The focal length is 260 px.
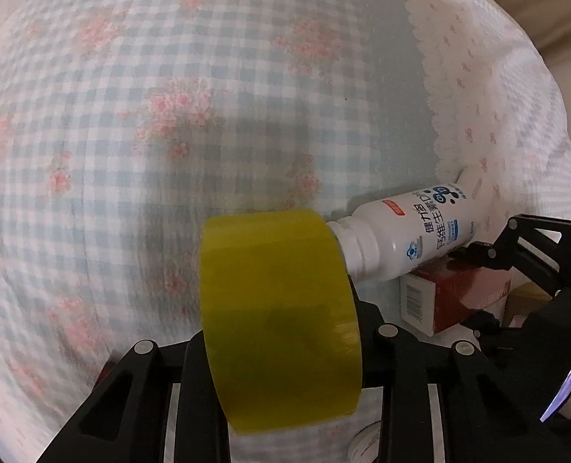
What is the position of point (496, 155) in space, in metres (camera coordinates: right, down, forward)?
(0.210, -0.074, 0.186)

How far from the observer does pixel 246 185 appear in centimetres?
13.7

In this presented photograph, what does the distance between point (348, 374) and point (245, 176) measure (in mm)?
108

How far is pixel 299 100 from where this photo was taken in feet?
0.46

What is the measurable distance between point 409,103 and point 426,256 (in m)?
0.11

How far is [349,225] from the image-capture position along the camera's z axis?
0.14 m

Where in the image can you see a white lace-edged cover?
[494, 107]

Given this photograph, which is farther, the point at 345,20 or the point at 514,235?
the point at 345,20

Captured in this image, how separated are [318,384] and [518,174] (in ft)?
1.01

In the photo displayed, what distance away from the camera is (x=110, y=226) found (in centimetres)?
11.9

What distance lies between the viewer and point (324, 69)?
144mm

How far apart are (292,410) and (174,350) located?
0.147 feet

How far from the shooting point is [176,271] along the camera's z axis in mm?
130

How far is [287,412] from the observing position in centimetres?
6.5

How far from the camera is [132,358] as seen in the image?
0.07 metres

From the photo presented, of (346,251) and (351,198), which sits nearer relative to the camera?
(346,251)

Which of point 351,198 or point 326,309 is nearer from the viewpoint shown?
point 326,309

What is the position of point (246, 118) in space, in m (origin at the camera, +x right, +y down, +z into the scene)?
(-0.023, -0.063, 0.135)
